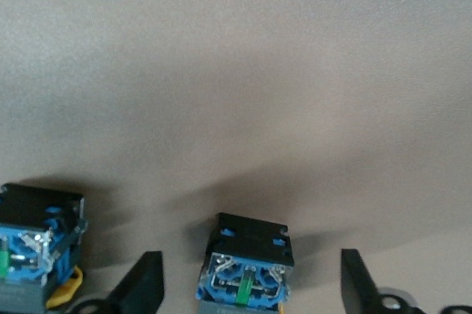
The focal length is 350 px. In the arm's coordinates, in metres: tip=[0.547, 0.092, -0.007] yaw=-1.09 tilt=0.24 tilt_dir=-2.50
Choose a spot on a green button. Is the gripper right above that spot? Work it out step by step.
Green button: pixel (245, 281)
Going straight down, the gripper lands at: (253, 262)
Offset right in the image ≈ -0.003 m
Offset up in the image ≈ 0.008 m (measured parallel to the ground, though from here the point appears below the landing spot)
Image right, in the arm's axes = (cos(yaw), sin(yaw)) = (cos(-1.09), sin(-1.09)) = (0.462, -0.887)
Image up, in the arm's axes = (-sin(yaw), cos(yaw)) = (0.887, 0.462)
Move = offset right × image right + offset up × image up = -0.003 × (0.462, -0.887) + 0.008 × (0.887, 0.462) = (0.006, 0.006) m
Target = tip + move = (0.547, 0.092) + (0.006, 0.006) = (0.553, 0.098) m
Distance to move = √(0.006² + 0.006²) = 0.008 m
Lined up (within 0.02 m)? 0.008 < 0.02, so yes
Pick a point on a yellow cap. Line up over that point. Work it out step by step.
Yellow cap: pixel (66, 288)
Going straight down, the gripper lands at: (253, 262)
Offset right in the image ≈ -0.079 m
Offset up in the image ≈ 0.003 m
Image right, in the arm's axes = (cos(yaw), sin(yaw)) = (cos(-1.09), sin(-1.09)) = (0.462, -0.887)
Image up, in the arm's axes = (-sin(yaw), cos(yaw)) = (0.887, 0.462)
Move = offset right × image right + offset up × image up = -0.079 × (0.462, -0.887) + 0.003 × (0.887, 0.462) = (-0.034, 0.071) m
Target = tip + move = (0.547, 0.092) + (-0.034, 0.071) = (0.513, 0.163) m
Distance to move = √((-0.034)² + 0.071²) = 0.079 m
Lined up to begin with (within 0.02 m)? 0.079 ≥ 0.02, so no
